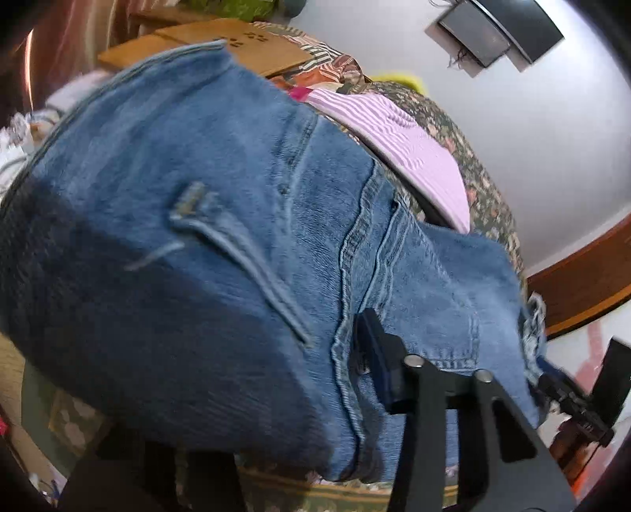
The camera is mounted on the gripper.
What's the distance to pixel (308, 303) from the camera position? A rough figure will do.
9cm
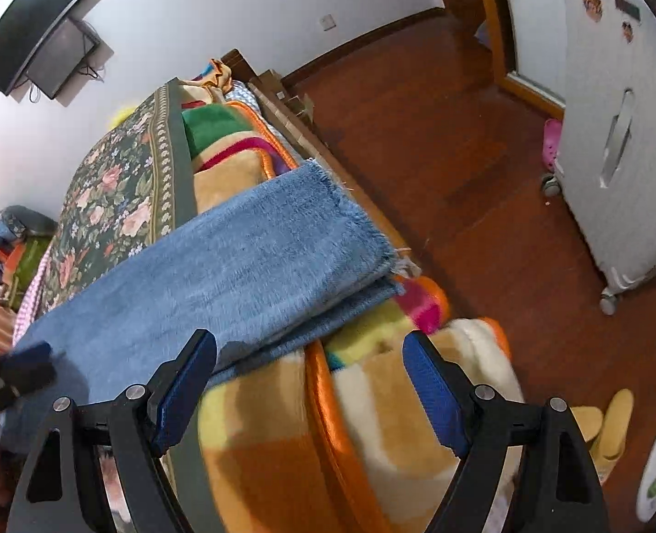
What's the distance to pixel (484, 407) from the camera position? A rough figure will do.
6cm
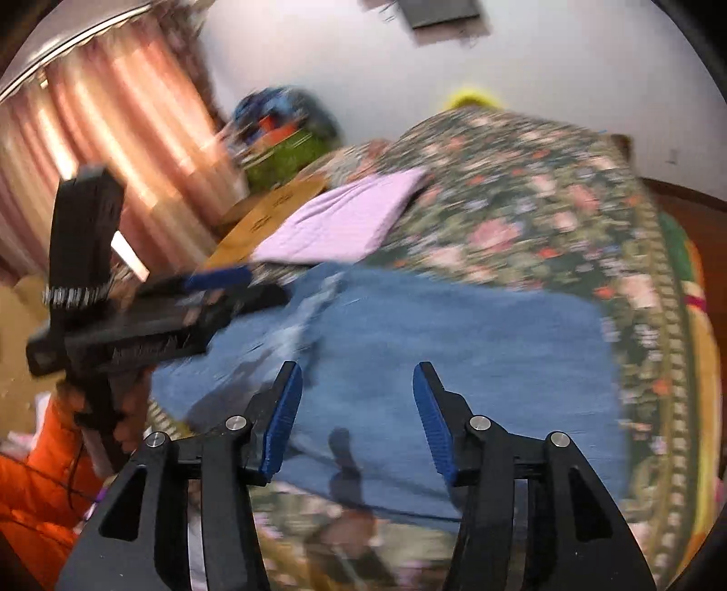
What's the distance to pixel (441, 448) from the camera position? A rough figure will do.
7cm
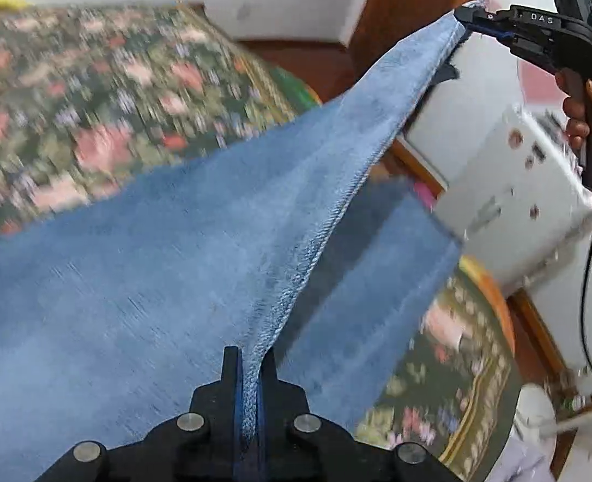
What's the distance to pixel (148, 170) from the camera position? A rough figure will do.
30cm
